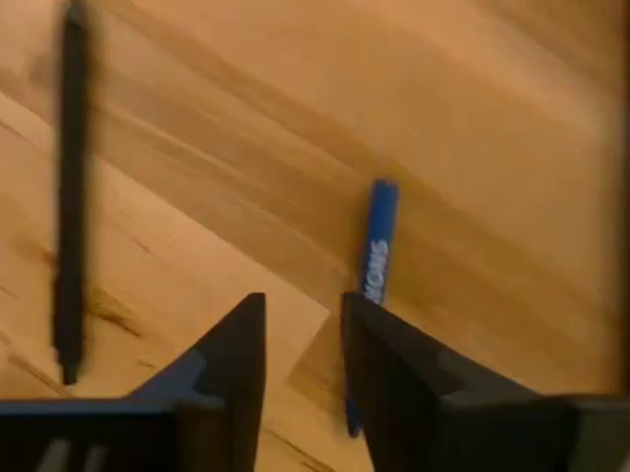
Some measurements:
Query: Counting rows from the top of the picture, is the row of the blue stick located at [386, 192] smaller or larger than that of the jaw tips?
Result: smaller
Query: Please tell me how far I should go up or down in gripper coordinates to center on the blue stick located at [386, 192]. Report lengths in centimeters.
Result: 2.2 up
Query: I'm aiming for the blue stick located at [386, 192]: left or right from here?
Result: right
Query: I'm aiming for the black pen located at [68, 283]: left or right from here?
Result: left
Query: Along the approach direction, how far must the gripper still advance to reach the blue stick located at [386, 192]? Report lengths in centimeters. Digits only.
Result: 3.3
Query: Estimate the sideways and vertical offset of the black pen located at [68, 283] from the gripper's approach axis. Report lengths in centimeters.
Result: 8.9 left; 2.1 down
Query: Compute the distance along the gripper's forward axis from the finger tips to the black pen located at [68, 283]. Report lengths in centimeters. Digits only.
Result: 5.4
